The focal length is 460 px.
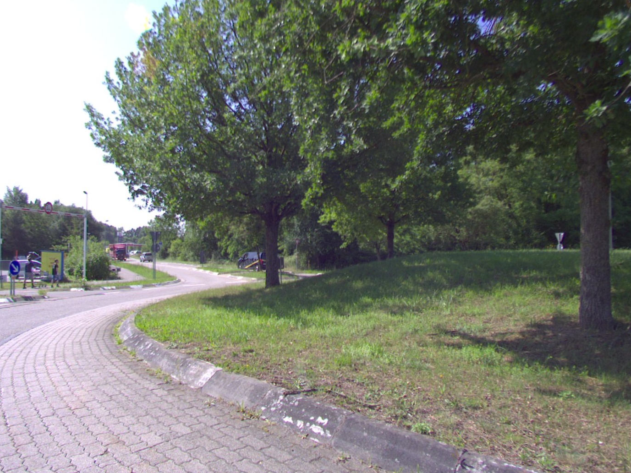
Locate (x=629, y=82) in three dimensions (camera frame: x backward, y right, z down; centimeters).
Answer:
(-516, 331, -159)

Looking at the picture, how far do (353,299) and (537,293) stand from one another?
3125 mm

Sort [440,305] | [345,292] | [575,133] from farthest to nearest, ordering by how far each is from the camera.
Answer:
1. [345,292]
2. [440,305]
3. [575,133]

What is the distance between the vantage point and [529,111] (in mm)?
6556

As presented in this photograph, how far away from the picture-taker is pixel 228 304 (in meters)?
12.0

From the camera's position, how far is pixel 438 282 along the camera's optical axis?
30.9 feet

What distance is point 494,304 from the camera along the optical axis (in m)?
7.29

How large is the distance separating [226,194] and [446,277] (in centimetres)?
477

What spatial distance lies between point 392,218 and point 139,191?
1117 centimetres

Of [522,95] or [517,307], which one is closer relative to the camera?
[522,95]

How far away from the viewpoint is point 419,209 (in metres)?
19.6

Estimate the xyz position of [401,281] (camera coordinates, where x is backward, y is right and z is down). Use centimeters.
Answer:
(-1008, 182, 93)

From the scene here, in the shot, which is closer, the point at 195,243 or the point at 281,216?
the point at 281,216

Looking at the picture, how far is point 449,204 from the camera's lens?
17676mm

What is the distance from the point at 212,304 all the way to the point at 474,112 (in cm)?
772

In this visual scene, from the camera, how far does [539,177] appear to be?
4294 cm

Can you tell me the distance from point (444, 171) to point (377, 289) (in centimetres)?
983

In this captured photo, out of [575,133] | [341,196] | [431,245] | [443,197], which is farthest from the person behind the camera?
[431,245]

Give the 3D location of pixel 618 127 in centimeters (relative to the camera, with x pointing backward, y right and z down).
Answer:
(-568, 352, -124)

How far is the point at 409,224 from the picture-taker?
20.0 meters

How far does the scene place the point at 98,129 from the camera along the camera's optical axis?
1233cm

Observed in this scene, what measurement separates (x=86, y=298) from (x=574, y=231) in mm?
40131

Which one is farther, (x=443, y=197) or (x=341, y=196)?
(x=443, y=197)
